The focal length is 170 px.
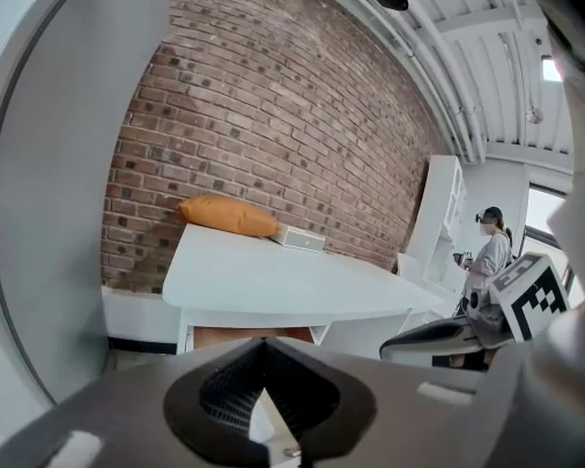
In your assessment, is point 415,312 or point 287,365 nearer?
point 287,365

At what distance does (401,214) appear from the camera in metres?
1.53

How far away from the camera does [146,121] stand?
1.584 feet

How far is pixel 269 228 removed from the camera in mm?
666

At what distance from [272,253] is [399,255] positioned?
3.471 ft

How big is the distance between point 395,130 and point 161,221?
1701 millimetres

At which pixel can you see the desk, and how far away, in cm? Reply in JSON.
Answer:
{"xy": [279, 284], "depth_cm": 30.4}

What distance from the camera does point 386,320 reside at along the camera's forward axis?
0.72 meters

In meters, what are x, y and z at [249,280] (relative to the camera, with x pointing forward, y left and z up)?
(0.278, 0.072, -0.077)

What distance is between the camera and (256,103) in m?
0.69

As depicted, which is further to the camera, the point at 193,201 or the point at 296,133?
the point at 296,133

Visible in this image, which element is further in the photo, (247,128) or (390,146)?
(390,146)

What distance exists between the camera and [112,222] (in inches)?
19.13

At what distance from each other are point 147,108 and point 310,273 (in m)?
0.85

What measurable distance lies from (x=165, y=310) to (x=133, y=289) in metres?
0.18

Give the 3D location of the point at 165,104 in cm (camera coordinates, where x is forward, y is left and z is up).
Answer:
(50.5, 46.9, 53.2)

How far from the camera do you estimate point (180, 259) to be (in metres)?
0.25

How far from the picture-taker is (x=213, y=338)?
34.1cm
